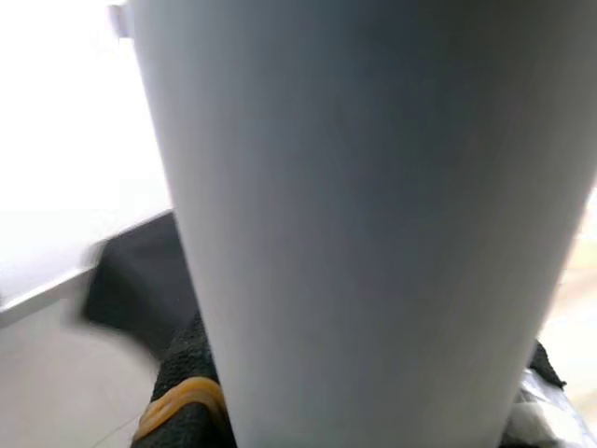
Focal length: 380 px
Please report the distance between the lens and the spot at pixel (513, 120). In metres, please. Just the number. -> 0.043
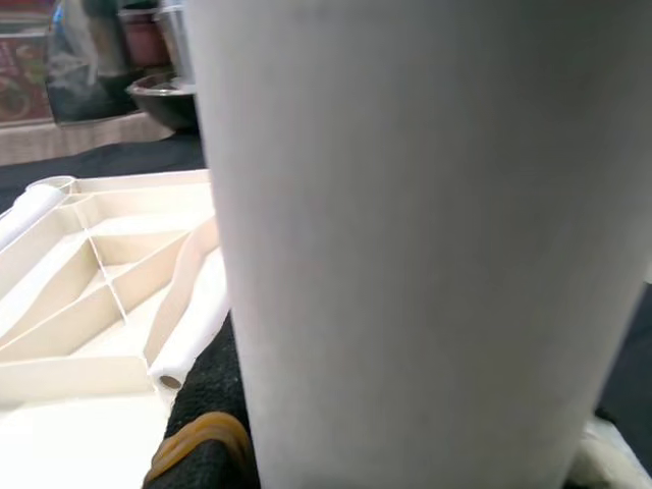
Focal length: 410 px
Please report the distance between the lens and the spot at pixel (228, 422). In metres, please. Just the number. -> 0.064
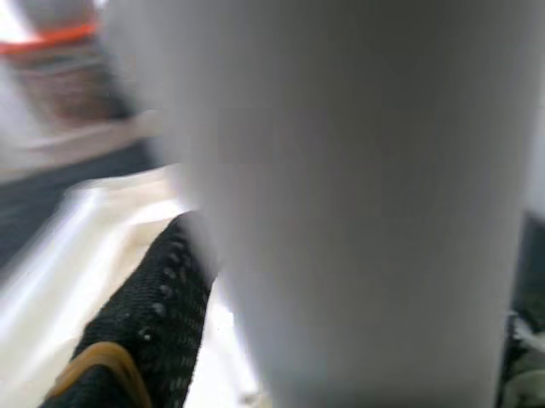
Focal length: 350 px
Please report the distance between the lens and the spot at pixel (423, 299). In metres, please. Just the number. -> 0.058
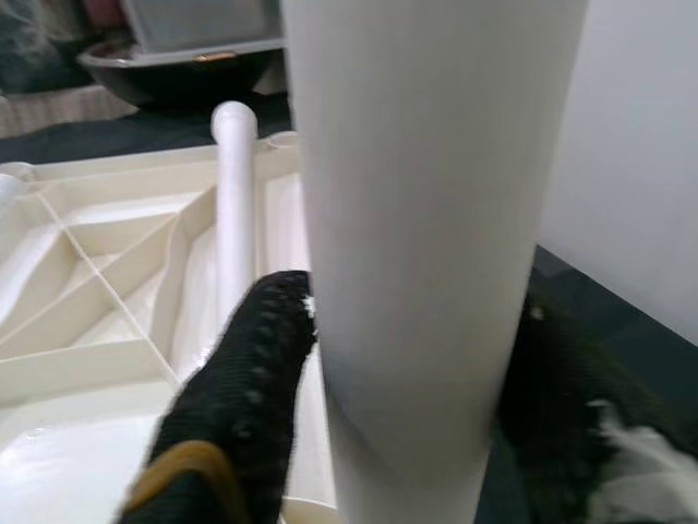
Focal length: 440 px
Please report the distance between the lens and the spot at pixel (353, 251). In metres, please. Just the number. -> 0.059
